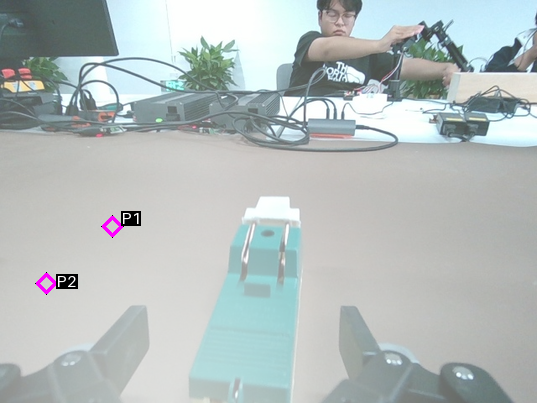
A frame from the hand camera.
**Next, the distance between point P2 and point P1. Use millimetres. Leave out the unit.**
85

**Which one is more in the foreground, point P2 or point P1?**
point P2

